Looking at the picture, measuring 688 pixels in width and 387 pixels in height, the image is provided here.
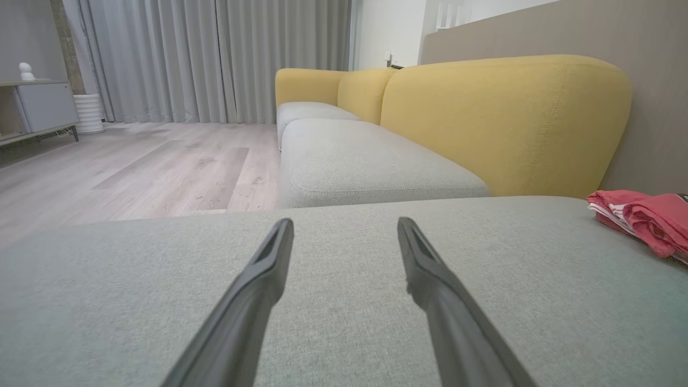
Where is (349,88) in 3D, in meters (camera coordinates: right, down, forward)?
(0.048, -0.974, 2.188)

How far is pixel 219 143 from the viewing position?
2284 mm

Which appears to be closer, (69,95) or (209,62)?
(69,95)

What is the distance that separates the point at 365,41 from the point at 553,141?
259.6cm

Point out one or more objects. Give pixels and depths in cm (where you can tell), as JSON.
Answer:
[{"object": "low cabinet", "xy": [37, 107]}, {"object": "yellow backrest", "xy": [506, 119], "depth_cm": 72.2}, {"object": "grey seat cushions", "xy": [371, 160], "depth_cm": 71.6}, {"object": "garment", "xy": [642, 217]}]

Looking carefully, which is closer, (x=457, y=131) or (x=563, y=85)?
(x=563, y=85)

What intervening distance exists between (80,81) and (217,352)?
3490 millimetres

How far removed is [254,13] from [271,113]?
109.7 cm

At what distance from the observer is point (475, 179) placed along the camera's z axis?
707 millimetres

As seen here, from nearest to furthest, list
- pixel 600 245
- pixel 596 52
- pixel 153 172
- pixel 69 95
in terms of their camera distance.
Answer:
pixel 600 245 < pixel 596 52 < pixel 153 172 < pixel 69 95

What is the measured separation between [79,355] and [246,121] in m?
3.55

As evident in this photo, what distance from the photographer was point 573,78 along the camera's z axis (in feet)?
1.95

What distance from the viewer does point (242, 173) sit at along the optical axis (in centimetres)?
162.4

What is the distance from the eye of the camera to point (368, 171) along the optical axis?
66.2cm

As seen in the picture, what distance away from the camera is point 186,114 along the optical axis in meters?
3.15

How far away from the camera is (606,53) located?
0.72 m

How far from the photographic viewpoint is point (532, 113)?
64.8 cm

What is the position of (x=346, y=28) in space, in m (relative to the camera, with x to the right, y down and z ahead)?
(0.037, -2.162, 3.165)
